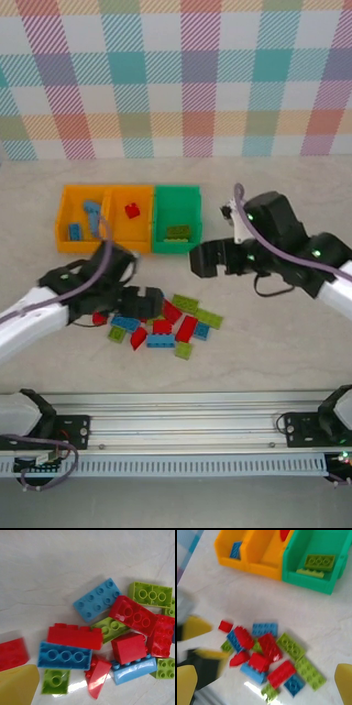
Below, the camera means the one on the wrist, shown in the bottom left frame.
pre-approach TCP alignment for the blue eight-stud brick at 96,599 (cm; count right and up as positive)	-1.6, 1.1
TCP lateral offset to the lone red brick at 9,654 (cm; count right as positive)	-11.6
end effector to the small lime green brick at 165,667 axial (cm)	9.4
